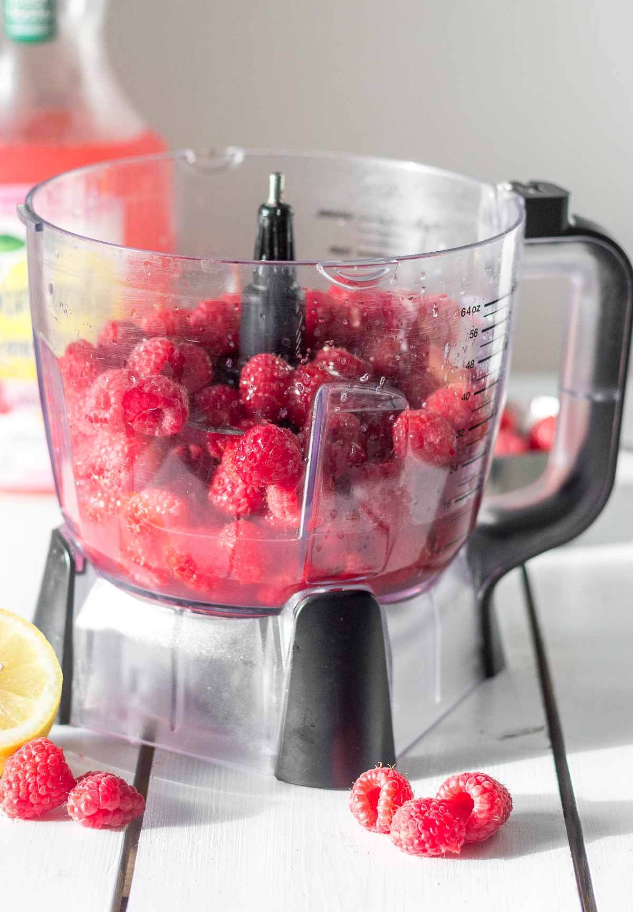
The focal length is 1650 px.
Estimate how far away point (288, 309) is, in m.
0.571
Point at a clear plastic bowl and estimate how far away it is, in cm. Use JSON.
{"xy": [337, 404], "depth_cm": 57.4}
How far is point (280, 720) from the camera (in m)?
0.605
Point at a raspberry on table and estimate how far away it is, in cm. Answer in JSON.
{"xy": [477, 803], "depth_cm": 57.8}
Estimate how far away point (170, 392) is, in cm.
57.1
